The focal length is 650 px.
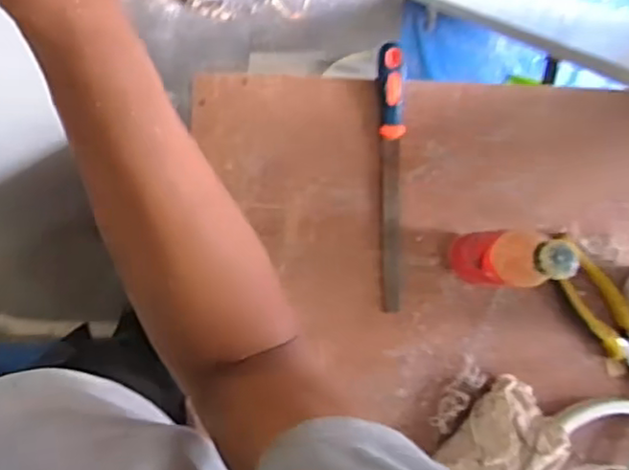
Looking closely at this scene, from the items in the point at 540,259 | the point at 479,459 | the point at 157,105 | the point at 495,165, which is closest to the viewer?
the point at 157,105

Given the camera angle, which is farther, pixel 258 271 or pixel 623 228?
pixel 623 228

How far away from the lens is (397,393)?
29.14 inches

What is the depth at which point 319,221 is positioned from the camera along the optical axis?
2.405 ft

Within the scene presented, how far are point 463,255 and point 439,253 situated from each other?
61 millimetres

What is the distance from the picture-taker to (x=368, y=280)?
0.735m

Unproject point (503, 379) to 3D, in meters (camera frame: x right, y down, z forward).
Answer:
(0.194, 0.150, 0.738)

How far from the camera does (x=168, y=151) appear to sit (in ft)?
0.984

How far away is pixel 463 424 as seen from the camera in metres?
0.727

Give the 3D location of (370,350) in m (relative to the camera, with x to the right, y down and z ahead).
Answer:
(0.056, 0.124, 0.735)

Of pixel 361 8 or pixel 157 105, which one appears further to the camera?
pixel 361 8

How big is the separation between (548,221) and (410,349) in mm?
217

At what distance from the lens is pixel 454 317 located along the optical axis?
2.485 ft

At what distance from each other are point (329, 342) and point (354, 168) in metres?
0.192

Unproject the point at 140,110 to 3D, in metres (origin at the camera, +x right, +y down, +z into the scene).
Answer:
(-0.080, -0.057, 0.287)

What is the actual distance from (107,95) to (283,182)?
458 millimetres

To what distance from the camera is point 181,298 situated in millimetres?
338

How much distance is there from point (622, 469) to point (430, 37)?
1.057m

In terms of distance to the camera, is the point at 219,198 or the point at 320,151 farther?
the point at 320,151

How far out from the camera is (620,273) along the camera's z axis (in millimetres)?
808

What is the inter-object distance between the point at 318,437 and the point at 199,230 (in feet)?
0.367

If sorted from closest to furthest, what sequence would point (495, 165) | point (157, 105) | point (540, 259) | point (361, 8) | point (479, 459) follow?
point (157, 105) < point (540, 259) < point (479, 459) < point (495, 165) < point (361, 8)

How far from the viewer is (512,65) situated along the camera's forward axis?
1.607m
